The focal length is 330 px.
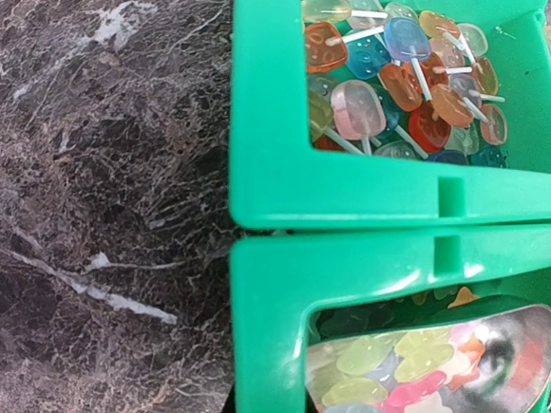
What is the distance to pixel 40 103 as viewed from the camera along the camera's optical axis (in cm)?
12.1

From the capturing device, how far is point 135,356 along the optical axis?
12.5 cm

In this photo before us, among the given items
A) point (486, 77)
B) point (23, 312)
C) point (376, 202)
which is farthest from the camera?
point (486, 77)

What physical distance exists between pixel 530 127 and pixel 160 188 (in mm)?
186

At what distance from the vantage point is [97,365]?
0.396 feet

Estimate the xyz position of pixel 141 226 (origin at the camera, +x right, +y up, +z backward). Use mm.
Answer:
(-56, -8, -128)

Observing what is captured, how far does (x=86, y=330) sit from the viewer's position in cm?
12.1

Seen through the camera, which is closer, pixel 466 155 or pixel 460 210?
pixel 460 210

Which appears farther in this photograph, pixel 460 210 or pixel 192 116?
pixel 192 116

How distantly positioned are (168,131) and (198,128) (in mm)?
13

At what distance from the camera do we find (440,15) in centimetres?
13.5

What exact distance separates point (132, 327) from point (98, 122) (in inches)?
3.58

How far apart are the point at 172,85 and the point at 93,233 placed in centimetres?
7.3

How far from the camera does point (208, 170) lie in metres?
0.135

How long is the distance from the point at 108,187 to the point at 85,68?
0.195 ft

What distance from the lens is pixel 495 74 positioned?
14.2 cm

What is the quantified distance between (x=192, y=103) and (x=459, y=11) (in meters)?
0.146

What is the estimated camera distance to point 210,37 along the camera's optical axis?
13.8 cm

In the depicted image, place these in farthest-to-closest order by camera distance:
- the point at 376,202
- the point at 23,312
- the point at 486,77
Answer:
the point at 486,77 > the point at 23,312 > the point at 376,202

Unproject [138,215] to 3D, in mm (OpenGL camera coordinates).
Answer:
(-57, -4, -128)

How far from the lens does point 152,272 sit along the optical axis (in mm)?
128

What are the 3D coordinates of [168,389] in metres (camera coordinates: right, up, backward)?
(-0.048, -0.083, -0.127)
